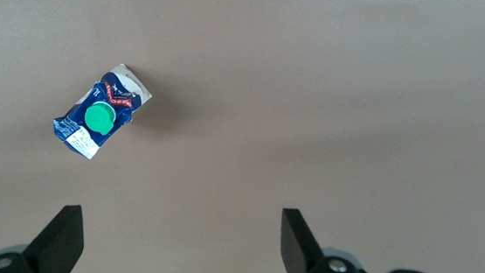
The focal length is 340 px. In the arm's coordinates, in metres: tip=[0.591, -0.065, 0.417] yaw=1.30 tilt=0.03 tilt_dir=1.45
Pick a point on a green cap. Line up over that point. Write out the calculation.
Green cap: pixel (99, 114)
Going straight down, the gripper lands at: (192, 101)
Gap right in the picture ≈ -0.103 m
Gap up in the picture ≈ 0.013 m, after correcting for the viewing angle (in raw pixels, the point is below the landing spot)
Picture right, in the arm's axes = (cos(yaw), sin(yaw)) = (cos(1.30), sin(1.30)) = (0.267, 0.964)
Picture up, in the arm's axes = (-sin(yaw), cos(yaw)) = (-0.964, 0.267)
Move = gap right · picture right + gap up · picture up = -0.103 · (0.267, 0.964) + 0.013 · (-0.964, 0.267) = (-0.040, -0.096) m
Goal = tip + move = (0.591, -0.065) + (-0.040, -0.096) = (0.551, -0.161) m
Distance to move = √((-0.040)² + (-0.096)²) = 0.104 m
Lined up before moving (within 0.02 m)? 0.104 ≥ 0.02, so no
